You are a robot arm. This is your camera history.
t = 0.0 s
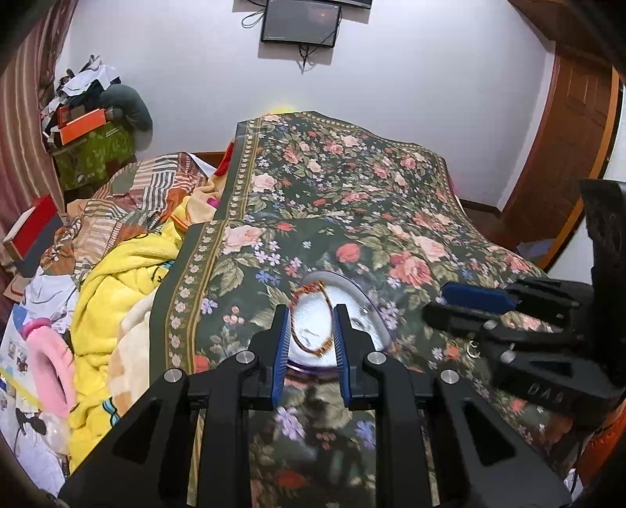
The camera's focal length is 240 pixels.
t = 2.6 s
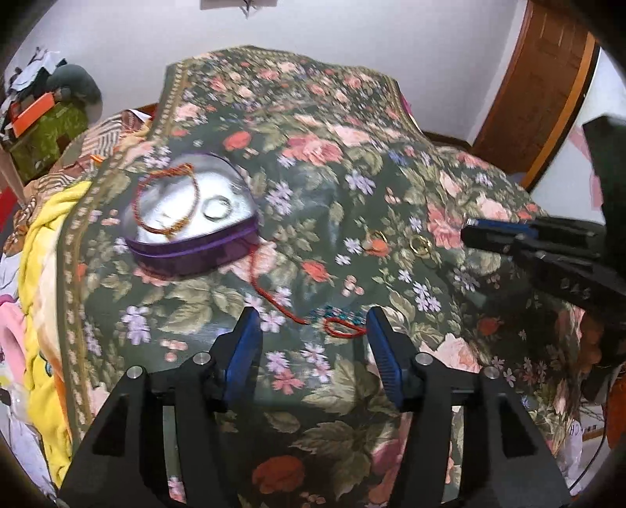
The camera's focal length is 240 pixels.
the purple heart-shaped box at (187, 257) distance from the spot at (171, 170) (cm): 7.8
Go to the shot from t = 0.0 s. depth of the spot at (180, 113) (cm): 112.0
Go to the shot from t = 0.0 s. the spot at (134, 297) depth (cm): 25.7
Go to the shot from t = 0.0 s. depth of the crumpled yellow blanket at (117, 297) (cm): 24.1
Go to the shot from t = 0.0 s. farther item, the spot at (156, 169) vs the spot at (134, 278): spot at (156, 169)
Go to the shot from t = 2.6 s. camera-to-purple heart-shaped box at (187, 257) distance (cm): 13.5
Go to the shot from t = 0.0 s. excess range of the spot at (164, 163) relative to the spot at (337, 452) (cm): 62.1
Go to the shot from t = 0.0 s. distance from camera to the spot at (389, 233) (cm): 30.9
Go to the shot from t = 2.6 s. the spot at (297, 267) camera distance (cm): 16.4
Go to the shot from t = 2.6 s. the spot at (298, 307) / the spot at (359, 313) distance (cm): 4.0
